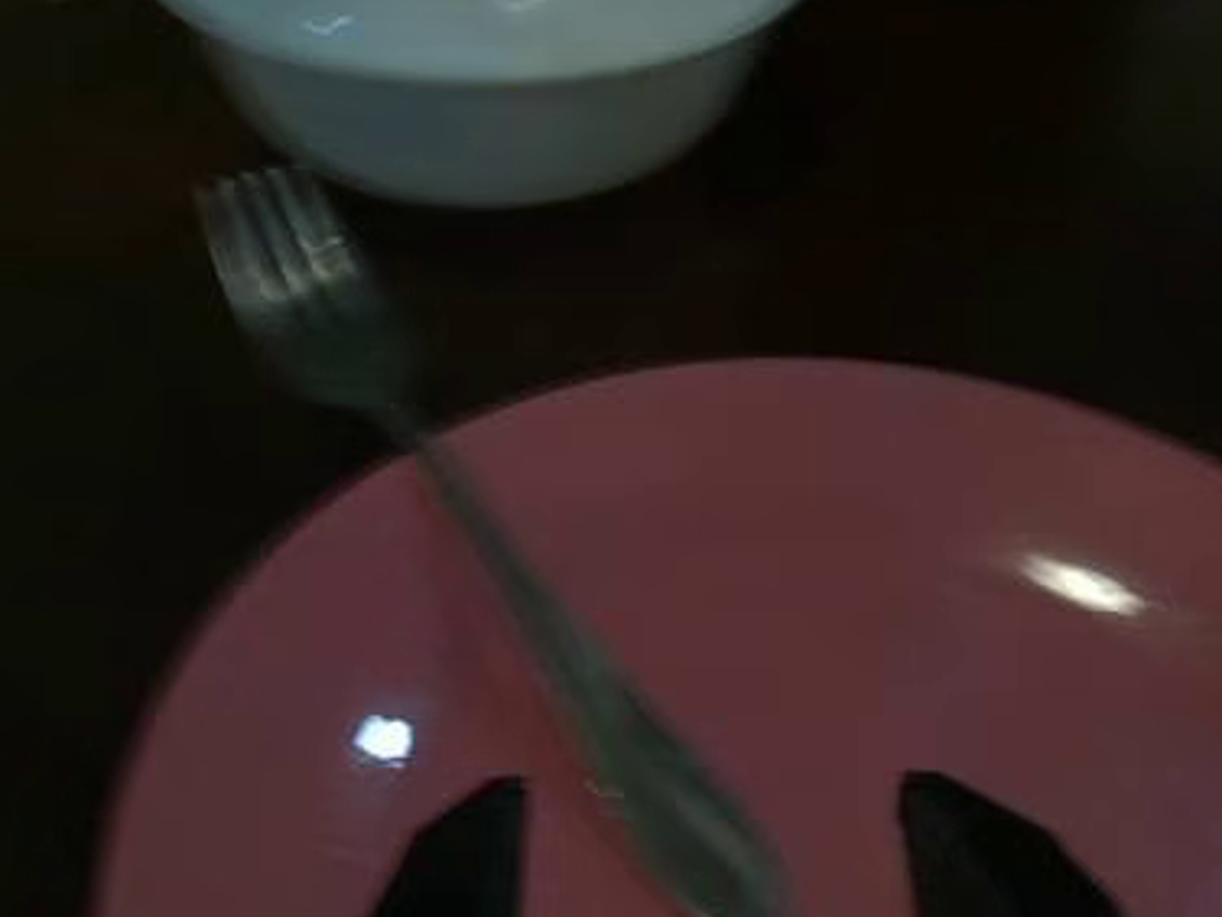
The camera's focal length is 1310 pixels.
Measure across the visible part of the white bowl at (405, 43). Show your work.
True size ≈ 12.3 cm
Edges: (206, 43), (758, 43)
Size in the image = 758 − 206 = 552 px
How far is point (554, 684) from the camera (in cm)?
20.3
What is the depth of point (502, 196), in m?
0.302
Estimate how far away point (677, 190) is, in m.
0.327
